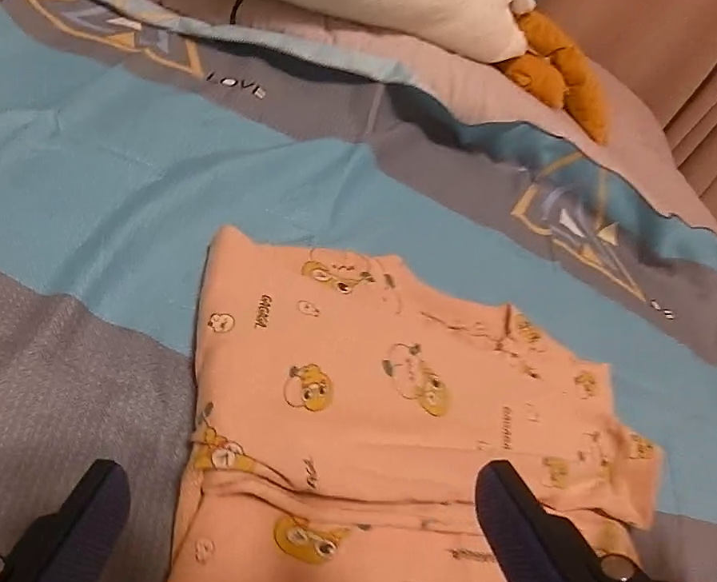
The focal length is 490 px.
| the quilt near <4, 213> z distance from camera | 9.2 inches. |
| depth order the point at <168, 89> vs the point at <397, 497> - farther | The point at <168, 89>. |
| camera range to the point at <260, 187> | 13.5 inches. |
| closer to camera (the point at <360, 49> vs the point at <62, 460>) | The point at <62, 460>. |
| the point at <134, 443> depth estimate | 7.7 inches. |
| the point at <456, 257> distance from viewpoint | 16.0 inches. |
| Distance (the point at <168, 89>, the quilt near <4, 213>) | 8.0 inches. |
